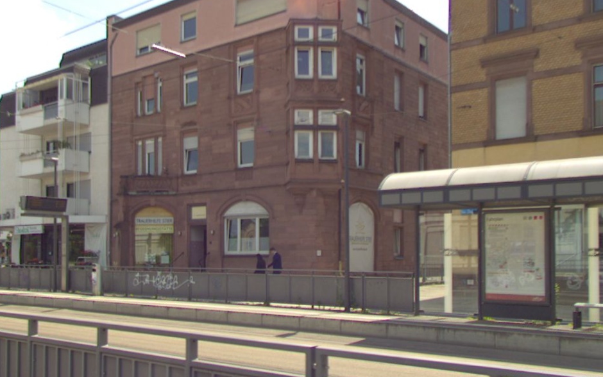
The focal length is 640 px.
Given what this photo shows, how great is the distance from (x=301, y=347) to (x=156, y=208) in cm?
2193

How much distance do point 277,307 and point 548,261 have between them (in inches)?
260

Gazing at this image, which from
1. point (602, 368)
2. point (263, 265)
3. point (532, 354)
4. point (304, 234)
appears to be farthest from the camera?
point (304, 234)

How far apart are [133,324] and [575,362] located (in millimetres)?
10090

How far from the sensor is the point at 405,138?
1391 inches

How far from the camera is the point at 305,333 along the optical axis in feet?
43.2

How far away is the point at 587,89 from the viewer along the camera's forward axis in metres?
22.2

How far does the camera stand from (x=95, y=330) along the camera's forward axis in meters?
14.3

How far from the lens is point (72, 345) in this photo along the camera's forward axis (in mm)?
11665

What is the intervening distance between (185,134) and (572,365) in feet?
82.3

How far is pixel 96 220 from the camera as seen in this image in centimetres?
3609

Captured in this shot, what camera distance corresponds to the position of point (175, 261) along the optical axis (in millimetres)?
32048

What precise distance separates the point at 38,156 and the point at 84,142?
4.87 meters

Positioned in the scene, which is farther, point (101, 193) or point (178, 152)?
point (101, 193)

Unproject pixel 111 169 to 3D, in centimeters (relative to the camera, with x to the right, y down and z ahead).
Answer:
(-1082, -107, 3564)

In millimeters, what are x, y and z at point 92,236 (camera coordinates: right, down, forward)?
(-12212, 2715, 36194)

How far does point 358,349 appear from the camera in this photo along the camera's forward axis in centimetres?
1166

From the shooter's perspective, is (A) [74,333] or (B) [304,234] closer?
(A) [74,333]

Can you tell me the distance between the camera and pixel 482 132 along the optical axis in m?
24.0

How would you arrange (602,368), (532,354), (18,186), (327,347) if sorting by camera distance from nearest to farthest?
(602,368), (532,354), (327,347), (18,186)

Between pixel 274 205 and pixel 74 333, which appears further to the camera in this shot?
pixel 274 205

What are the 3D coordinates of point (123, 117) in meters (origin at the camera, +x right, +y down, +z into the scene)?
(-10.02, -3.91, 35.29)

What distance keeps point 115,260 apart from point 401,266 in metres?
15.6
